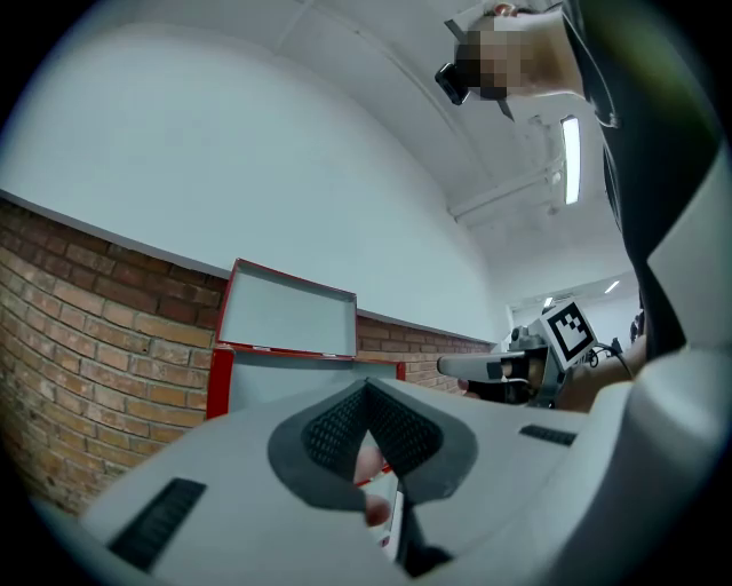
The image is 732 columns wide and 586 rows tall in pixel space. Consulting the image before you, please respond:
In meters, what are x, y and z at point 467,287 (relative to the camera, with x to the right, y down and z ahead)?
(1.012, -0.054, 1.588)

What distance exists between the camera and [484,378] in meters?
0.176

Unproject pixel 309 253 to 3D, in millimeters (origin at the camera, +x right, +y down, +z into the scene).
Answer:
(-173, -121, 505)

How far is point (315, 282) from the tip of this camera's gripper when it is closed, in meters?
0.425

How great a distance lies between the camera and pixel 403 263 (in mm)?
849

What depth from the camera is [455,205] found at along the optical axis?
5.747 ft

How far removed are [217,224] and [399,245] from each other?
2.493ft

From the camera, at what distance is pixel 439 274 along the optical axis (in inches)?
45.52

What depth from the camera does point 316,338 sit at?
45.4cm

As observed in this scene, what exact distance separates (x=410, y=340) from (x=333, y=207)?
79.7 centimetres

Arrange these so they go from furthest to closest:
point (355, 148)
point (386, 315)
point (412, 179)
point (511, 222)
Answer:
point (511, 222) → point (412, 179) → point (355, 148) → point (386, 315)

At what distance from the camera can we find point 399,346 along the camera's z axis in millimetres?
901

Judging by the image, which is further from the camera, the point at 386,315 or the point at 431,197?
the point at 431,197

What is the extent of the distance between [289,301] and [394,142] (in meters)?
1.637

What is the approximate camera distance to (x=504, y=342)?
8.471 feet

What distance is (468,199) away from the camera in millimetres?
1674

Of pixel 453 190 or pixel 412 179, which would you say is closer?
pixel 412 179

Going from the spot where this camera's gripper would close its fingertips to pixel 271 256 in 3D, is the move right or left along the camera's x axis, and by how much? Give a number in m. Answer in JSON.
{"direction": "left", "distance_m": 0.260}

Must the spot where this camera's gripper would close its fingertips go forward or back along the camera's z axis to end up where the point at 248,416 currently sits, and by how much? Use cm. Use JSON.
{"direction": "back", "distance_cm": 5.1}

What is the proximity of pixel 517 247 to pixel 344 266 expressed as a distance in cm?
372.0

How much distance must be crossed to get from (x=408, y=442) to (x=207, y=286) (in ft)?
1.930

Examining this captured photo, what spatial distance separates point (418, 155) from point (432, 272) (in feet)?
4.561

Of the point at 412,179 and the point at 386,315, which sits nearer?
the point at 386,315

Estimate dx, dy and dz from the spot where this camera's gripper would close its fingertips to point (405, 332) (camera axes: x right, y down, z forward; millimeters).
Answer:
(214, 170, 842)

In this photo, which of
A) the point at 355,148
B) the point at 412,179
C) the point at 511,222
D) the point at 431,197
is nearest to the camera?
the point at 355,148

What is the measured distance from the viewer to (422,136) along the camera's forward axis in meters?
1.302

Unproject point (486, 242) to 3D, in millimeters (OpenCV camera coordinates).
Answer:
(2232, -950, 2757)
